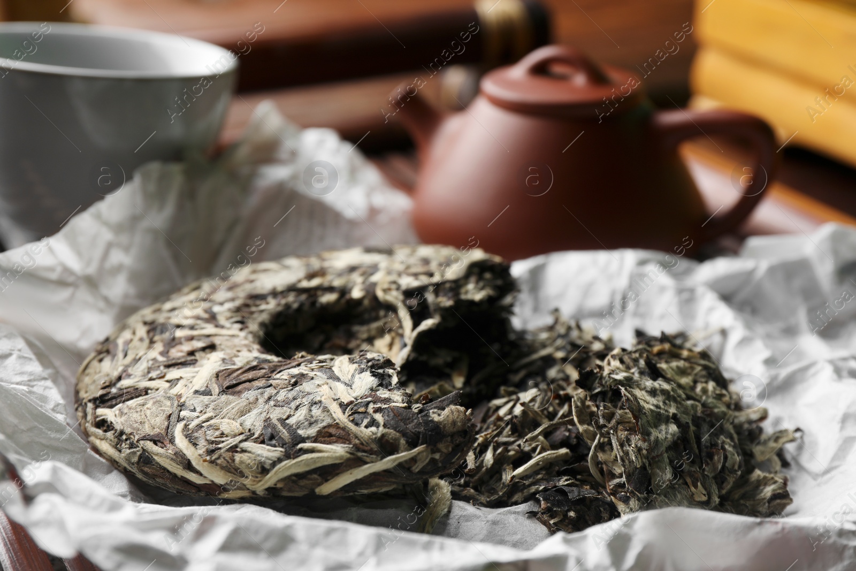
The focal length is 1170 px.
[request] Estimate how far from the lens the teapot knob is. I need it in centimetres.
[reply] It's about 43.4 centimetres away.
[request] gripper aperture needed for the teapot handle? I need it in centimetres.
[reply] Around 4.1 centimetres, I'd say.
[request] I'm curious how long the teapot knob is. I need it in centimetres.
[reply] I make the teapot knob about 3.5 centimetres.
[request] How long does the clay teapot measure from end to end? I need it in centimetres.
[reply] It comes to about 13.0 centimetres.
